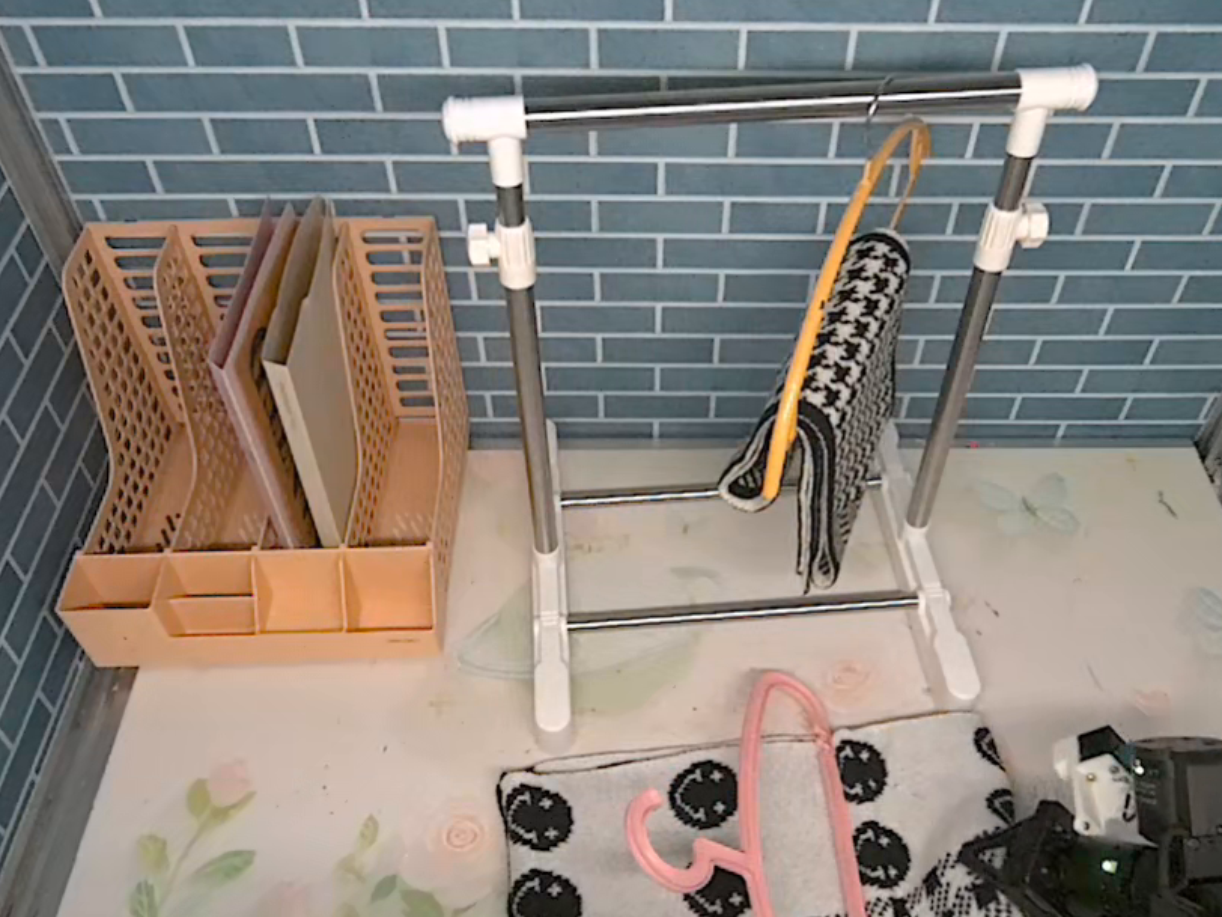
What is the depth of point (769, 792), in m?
0.944
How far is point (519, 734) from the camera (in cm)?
100.4
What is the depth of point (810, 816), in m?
0.944
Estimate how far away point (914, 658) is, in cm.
105.4
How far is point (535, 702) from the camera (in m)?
0.972
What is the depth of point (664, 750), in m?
0.975
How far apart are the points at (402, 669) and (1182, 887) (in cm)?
67.6
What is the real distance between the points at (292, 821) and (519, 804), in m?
0.202
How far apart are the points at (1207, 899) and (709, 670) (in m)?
0.493
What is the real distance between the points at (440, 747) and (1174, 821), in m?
0.601
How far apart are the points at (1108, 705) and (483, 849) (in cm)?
58.6
